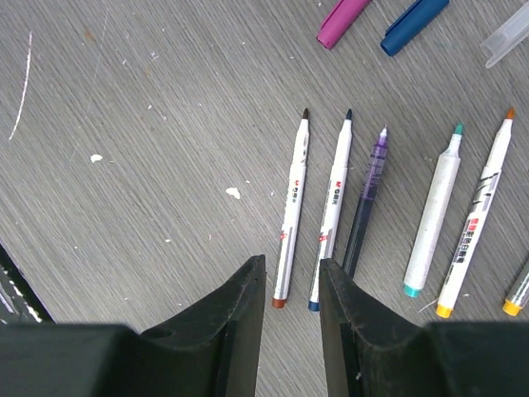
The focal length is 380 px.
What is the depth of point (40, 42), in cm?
26.1
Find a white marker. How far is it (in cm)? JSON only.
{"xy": [490, 175], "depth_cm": 22.3}
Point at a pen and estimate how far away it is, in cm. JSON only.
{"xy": [344, 140], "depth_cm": 23.4}
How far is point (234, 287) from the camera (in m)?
0.108
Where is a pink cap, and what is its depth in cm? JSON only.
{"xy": [330, 35], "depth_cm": 22.1}
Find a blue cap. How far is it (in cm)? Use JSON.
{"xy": [412, 20], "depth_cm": 21.3}
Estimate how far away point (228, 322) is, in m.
0.082
